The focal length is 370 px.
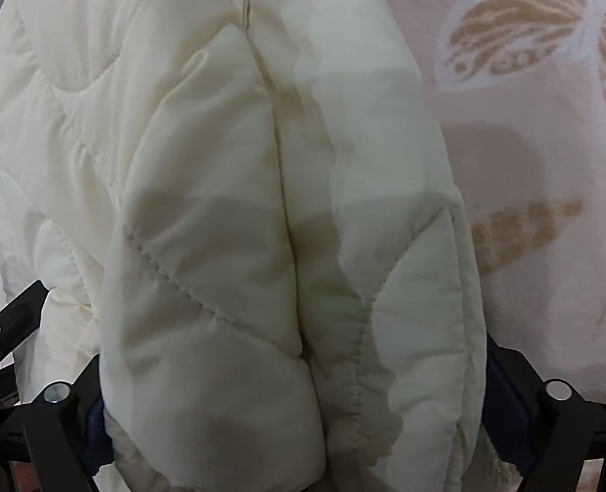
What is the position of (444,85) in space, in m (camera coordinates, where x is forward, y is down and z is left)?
(0.115, -0.056, -0.050)

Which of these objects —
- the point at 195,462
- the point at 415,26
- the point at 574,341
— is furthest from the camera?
the point at 415,26

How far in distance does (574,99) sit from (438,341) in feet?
0.287

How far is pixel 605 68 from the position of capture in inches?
3.10

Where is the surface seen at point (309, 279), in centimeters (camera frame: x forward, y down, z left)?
(8.3, 0.8, -0.2)

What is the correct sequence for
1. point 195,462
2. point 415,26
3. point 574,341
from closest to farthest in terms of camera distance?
point 195,462 < point 574,341 < point 415,26

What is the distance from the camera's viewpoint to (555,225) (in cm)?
9.2

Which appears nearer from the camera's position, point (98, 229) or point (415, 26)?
point (98, 229)

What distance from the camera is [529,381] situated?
0.076 meters

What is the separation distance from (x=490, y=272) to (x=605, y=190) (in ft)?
0.146

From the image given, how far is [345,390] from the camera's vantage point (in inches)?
3.17

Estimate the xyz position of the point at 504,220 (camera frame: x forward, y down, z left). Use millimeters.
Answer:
(102, -7, -61)

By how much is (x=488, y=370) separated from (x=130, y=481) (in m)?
0.093

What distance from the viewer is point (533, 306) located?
0.094m

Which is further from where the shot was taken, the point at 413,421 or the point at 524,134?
the point at 524,134

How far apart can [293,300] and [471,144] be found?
77 mm

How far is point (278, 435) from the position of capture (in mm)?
75

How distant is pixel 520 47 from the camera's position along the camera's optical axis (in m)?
0.098

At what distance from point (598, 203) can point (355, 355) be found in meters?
0.083

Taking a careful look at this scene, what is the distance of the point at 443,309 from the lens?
0.235 ft

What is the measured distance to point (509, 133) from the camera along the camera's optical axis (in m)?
0.101

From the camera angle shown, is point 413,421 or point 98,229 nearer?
point 413,421

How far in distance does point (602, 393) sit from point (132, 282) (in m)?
0.129
